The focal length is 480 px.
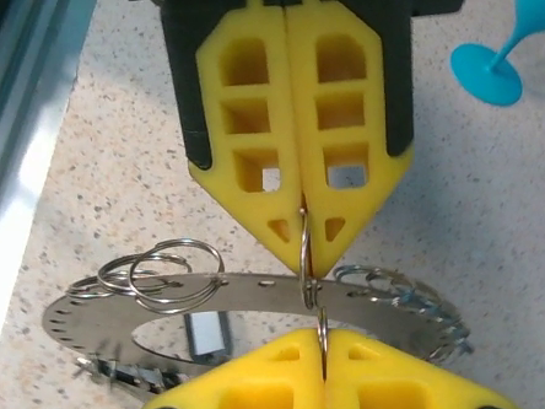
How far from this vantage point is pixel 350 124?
10.8 cm

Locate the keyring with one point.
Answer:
(243, 292)

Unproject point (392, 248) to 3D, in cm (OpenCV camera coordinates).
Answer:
(8.0, 2.9, 31.5)

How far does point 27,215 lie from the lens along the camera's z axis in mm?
281

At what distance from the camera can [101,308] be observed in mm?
132

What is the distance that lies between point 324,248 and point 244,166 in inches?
1.04

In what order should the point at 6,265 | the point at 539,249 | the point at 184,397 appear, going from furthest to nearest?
the point at 539,249 > the point at 6,265 > the point at 184,397

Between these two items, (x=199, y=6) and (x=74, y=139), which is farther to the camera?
(x=74, y=139)

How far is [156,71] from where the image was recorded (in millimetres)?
342

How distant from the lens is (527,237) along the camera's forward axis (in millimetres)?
343

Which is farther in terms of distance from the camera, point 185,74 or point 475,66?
point 475,66

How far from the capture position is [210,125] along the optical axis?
4.16 inches

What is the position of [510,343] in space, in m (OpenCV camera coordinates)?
(0.153, 0.090, 0.300)

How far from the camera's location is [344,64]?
0.343 feet

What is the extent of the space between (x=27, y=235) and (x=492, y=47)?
1.385 ft

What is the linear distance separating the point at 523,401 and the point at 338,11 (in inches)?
11.18

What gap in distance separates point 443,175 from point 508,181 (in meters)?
0.059

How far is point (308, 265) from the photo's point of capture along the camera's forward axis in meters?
0.114
